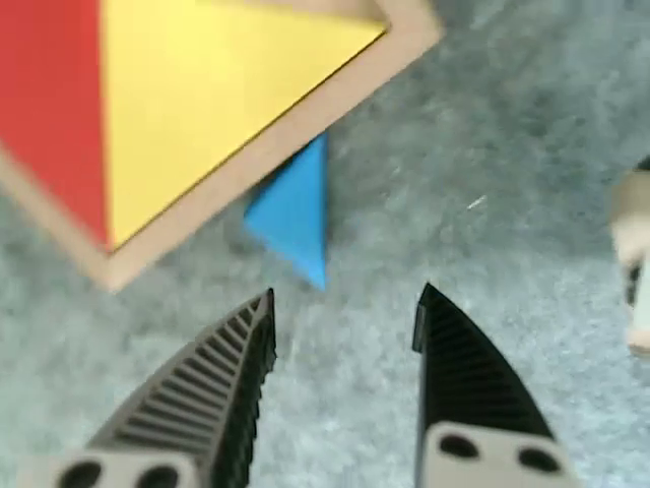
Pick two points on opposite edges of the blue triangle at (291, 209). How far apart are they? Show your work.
Physical size: about 2.4 cm
Edge pixels: (246, 208), (327, 211)
Apparent size = sqrt((327 - 246)^2 + (211 - 208)^2) = 81 px
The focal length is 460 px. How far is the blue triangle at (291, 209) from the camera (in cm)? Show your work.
Distance from the camera = focal length * physical size / apparent size = 460 * 2.4 / 81 = 13.6 cm
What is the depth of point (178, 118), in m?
0.126
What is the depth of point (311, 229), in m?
0.137
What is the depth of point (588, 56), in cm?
13.1
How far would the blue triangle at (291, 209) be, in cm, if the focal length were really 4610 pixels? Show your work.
Distance from the camera = focal length * physical size / apparent size = 4610 * 2.4 / 81 = 136.6 cm
